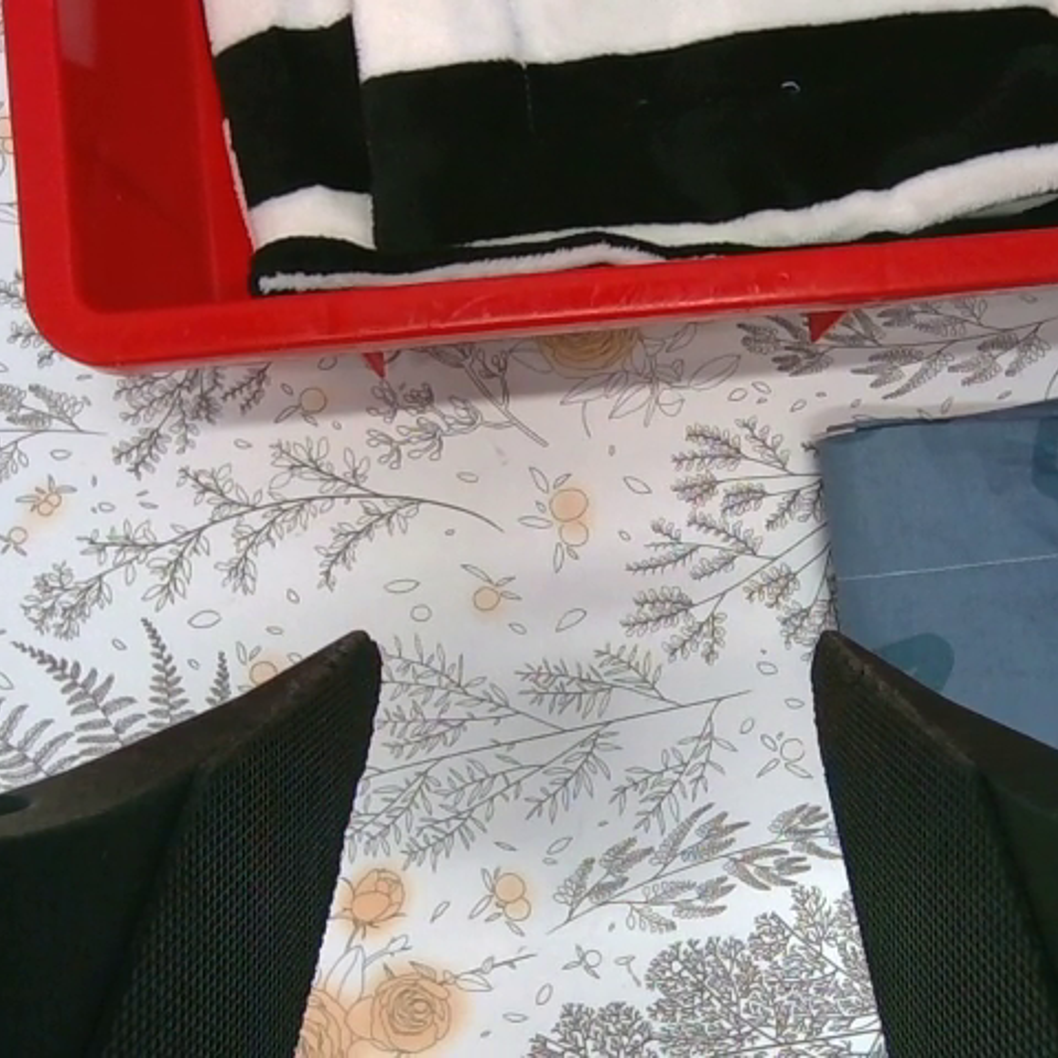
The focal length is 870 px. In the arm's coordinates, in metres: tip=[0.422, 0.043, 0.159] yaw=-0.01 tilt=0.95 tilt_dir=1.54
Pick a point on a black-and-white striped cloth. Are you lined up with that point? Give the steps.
Black-and-white striped cloth: pixel (419, 137)
Where the gripper would land if lowered vertically: (584, 626)
Offset right in the image ≈ -0.049 m
Offset up in the image ≈ 0.145 m
Image right, in the arm's axes = (cos(yaw), sin(yaw)) = (cos(-0.01), sin(-0.01)) = (1.000, -0.010)
Image up, in the arm's axes = (-sin(yaw), cos(yaw)) = (0.010, 1.000)
Move = offset right * image right + offset up * image up = -0.049 * (1.000, -0.010) + 0.145 * (0.010, 1.000) = (-0.048, 0.145) m
Target = tip + move = (0.422, 0.043) + (-0.048, 0.145) = (0.374, 0.188) m
Length of the move = sqrt((-0.048)^2 + 0.145^2) = 0.153 m
Lined up (within 0.02 m)? 0.153 >= 0.02, so no
